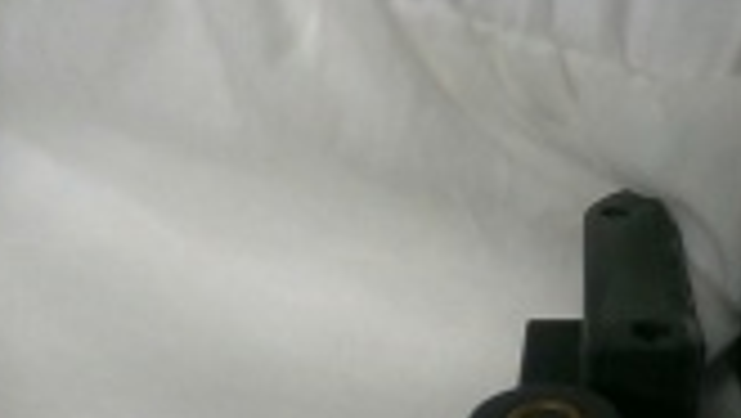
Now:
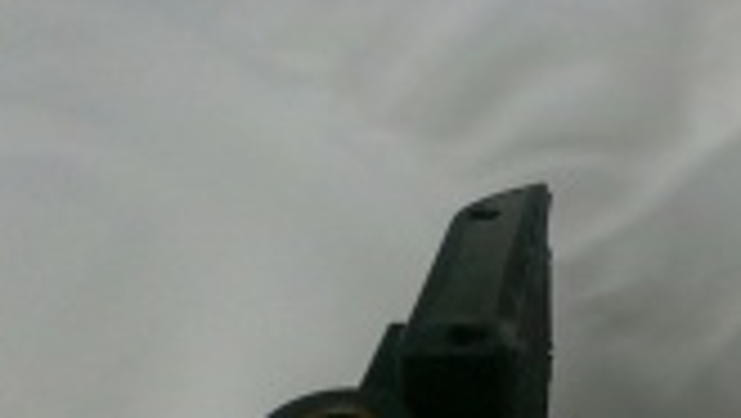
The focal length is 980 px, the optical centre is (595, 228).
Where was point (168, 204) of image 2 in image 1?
[51, 204]
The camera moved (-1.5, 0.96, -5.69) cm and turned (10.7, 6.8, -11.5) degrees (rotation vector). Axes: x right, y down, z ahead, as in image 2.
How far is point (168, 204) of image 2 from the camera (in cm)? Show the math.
Same point in image 1: (51, 204)
Lens distortion: small
Without the rotation = (51, 204) rotated by (-10.7, -6.8, 11.5) degrees = (-115, 263)
Shift in x = -115 - 168 = -283 px
Pixels from centre = -115 - 595 = -710 px
Depth = (focal length * move right - pixels from centre * move ahead) / shift = (980 * (-1.5) - (-710) * (-5.69)) / (-283) = (-1470 - 4039.9) / (-283) = -5509.9 / (-283) = 19.5 cm
